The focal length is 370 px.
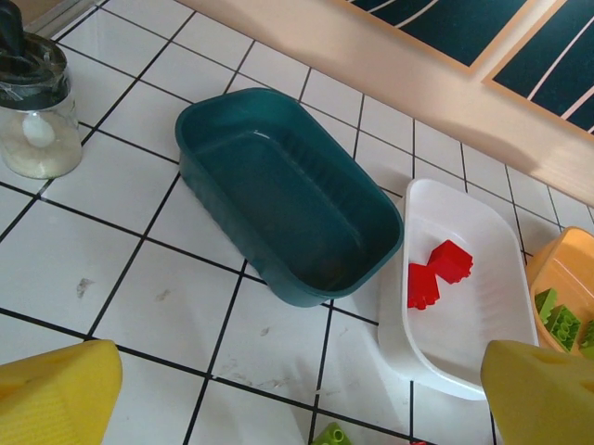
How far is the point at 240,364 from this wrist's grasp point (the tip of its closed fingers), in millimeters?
247

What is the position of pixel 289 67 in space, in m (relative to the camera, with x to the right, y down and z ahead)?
(-0.010, -0.250, 0.581)

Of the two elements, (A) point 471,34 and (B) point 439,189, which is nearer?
(B) point 439,189

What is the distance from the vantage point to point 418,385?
1.219 feet

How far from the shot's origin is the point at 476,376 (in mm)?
400

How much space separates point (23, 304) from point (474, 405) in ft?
1.420

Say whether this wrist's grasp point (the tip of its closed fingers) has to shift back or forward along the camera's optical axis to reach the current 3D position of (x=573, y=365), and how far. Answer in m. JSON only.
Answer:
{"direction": "back", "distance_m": 0.018}

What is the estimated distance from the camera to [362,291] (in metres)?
0.407

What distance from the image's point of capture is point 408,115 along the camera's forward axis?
2.100 feet

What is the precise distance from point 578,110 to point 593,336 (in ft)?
1.156

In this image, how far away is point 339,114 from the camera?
56.4cm

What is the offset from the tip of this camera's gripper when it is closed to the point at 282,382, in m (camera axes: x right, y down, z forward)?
(-0.013, 0.106, 0.230)

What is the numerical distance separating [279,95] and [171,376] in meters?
0.315

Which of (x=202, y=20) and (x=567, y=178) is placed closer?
(x=202, y=20)

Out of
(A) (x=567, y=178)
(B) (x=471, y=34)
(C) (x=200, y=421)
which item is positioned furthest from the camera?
(A) (x=567, y=178)

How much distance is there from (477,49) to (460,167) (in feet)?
0.590

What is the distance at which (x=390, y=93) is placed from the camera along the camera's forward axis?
2.037 ft

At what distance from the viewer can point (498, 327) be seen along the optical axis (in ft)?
1.370

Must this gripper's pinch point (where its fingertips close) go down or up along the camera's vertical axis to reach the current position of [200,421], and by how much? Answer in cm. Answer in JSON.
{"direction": "down", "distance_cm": 12.0}

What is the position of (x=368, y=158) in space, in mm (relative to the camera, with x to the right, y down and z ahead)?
(107, -95, 533)

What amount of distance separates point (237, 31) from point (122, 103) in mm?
259

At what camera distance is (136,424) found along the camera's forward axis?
0.269 meters

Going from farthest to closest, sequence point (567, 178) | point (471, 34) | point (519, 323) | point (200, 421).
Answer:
point (567, 178)
point (471, 34)
point (519, 323)
point (200, 421)

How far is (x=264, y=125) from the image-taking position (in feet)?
1.494

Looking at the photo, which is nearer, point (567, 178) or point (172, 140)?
point (172, 140)

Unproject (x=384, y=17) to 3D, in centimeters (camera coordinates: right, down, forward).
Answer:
(13.1, -30.3, 53.2)

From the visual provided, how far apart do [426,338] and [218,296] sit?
0.232 meters
